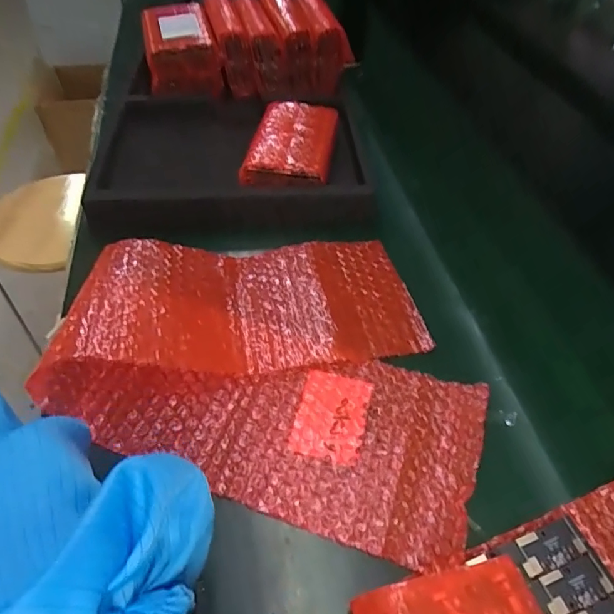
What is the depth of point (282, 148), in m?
0.527
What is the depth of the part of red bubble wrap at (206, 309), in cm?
40.4
